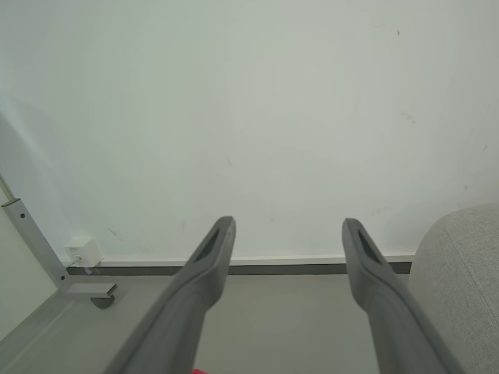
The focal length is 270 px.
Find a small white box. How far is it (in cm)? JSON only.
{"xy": [83, 251], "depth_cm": 89.9}
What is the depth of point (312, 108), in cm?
59.9
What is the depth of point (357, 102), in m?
0.58
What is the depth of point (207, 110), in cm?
64.2
